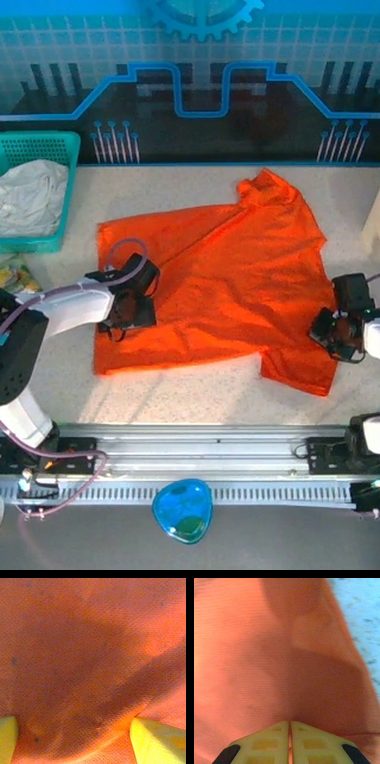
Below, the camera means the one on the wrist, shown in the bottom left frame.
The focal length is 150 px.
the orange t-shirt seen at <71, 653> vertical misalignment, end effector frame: up 4.1 cm
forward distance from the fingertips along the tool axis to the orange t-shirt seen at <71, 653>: 1.4 cm
